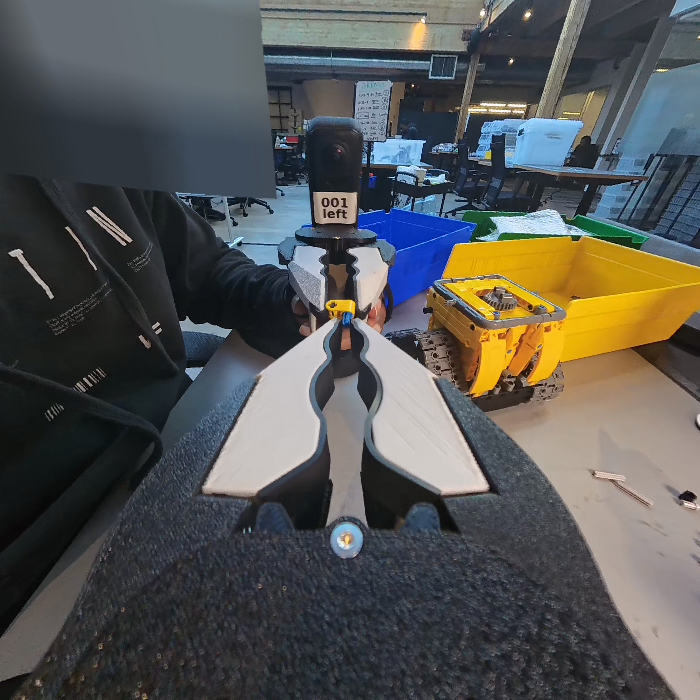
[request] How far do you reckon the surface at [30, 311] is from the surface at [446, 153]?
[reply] 238 inches
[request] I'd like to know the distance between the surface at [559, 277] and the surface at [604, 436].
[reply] 15 inches
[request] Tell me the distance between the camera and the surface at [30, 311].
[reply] 7 inches
